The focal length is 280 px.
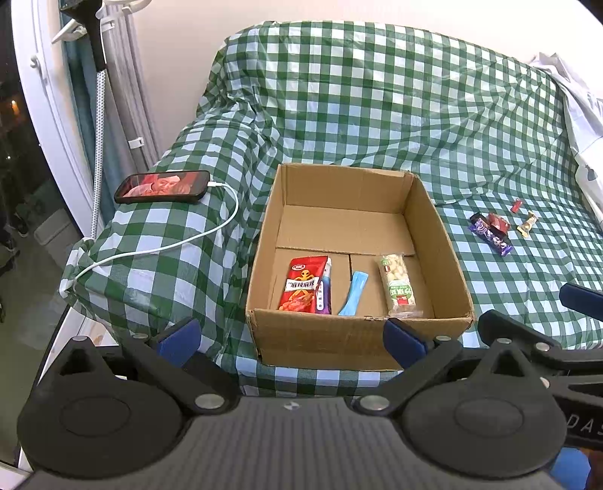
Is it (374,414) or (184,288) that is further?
(184,288)

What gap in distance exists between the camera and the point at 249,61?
0.639m

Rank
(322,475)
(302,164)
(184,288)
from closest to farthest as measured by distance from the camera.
(322,475) < (184,288) < (302,164)

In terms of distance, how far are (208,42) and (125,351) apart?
101.7cm

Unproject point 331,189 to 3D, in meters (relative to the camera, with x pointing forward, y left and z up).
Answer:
(0.557, -0.077, 0.127)

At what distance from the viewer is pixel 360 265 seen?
47.9cm

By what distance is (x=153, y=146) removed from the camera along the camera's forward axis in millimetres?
969

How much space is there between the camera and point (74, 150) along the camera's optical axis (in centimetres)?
74.8

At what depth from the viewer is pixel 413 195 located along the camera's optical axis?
1.694ft

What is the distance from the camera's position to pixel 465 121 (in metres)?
0.623

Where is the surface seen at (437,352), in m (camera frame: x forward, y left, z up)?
(0.082, -0.049, -0.034)

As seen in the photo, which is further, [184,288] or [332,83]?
[332,83]

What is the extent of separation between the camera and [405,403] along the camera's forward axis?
59 millimetres

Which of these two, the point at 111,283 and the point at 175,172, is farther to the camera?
the point at 175,172

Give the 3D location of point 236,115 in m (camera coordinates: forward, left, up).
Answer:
(0.663, 0.149, 0.357)

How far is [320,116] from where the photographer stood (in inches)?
28.29

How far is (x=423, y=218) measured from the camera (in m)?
0.469

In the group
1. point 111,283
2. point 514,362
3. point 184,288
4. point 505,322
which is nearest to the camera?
point 514,362

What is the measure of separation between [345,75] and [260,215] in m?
0.460

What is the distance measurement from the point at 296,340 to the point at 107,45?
0.843 meters

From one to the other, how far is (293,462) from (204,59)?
106.8 cm

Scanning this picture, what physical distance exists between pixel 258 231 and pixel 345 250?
0.187 metres

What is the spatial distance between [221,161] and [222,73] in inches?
14.95
